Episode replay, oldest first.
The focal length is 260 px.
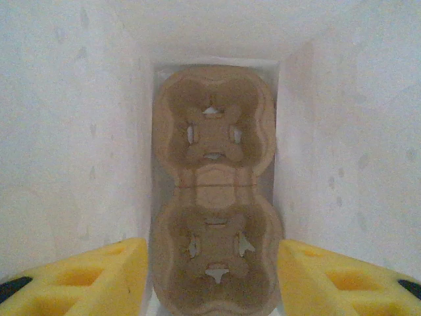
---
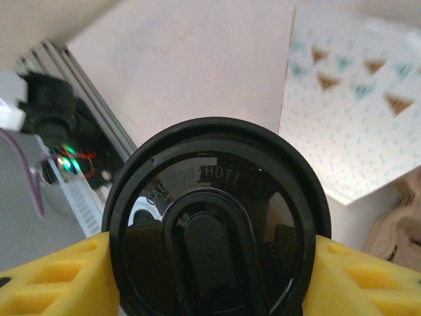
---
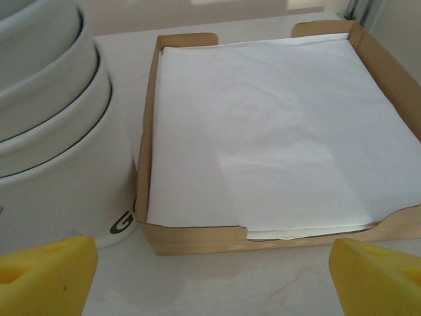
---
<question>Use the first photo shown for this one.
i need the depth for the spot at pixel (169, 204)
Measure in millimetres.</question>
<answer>220</answer>
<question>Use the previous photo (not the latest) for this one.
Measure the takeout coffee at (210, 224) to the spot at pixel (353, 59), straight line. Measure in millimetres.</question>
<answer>132</answer>
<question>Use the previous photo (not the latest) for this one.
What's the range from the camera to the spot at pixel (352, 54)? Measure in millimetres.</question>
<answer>146</answer>
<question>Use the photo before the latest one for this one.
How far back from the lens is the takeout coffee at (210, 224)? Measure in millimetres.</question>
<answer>84</answer>
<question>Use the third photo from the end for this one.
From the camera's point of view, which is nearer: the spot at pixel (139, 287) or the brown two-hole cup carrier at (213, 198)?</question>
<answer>spot at pixel (139, 287)</answer>
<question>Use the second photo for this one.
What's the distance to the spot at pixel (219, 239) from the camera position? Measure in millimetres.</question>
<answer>83</answer>
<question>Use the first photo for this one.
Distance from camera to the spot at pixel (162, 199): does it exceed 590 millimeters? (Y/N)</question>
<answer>N</answer>
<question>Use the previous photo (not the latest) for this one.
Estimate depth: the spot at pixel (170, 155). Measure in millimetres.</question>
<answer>88</answer>
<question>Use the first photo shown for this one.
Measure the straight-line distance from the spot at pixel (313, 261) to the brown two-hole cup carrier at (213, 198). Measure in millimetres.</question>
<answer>149</answer>
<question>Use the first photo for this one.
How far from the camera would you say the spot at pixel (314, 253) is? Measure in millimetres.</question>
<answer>78</answer>
